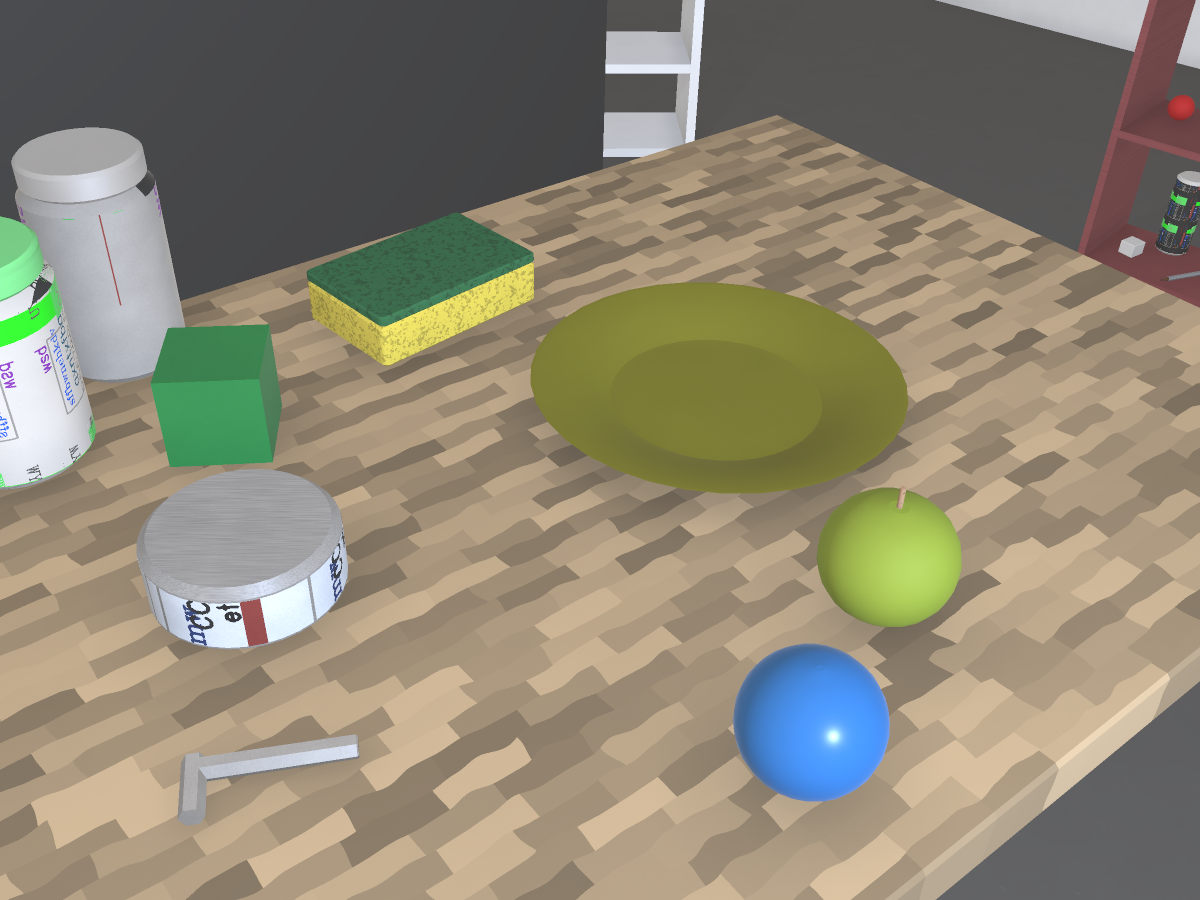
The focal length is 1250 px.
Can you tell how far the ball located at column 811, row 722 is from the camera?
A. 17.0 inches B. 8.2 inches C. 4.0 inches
A

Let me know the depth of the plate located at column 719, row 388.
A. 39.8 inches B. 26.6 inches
B

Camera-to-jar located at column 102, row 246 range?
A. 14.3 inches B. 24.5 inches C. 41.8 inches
B

